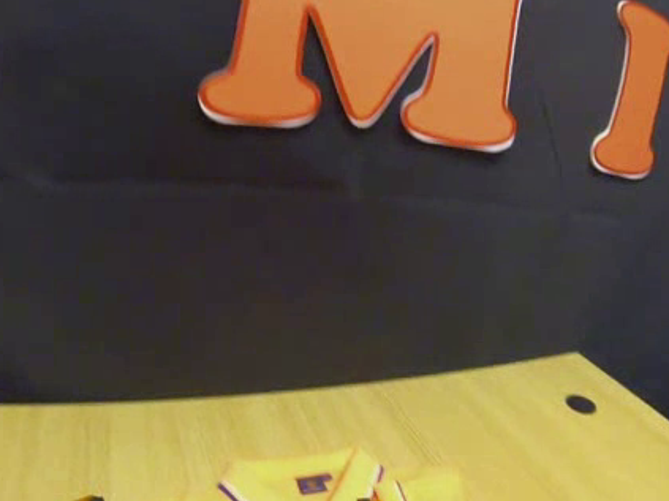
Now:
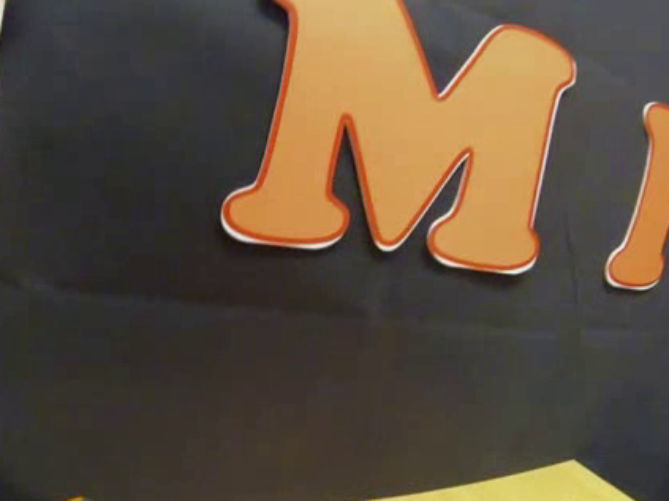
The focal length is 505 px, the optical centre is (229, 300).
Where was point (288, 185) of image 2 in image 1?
[259, 69]
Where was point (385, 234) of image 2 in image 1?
[358, 111]
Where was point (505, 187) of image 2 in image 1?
[475, 68]
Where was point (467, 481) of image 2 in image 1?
[469, 366]
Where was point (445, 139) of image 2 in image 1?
[409, 25]
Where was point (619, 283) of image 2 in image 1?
[607, 169]
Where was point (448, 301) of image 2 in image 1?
[428, 176]
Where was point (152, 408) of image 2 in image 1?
[153, 291]
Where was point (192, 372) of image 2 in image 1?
[186, 253]
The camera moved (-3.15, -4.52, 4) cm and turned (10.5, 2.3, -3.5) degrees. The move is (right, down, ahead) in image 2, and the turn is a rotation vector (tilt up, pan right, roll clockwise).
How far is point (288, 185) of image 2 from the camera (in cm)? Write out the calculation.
Same point in image 1: (259, 69)
Lens distortion: too large to triangulate
Estimated depth: about 46.0 cm
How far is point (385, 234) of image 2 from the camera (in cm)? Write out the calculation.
Same point in image 1: (358, 111)
Lens distortion: too large to triangulate
Estimated depth: about 49.6 cm
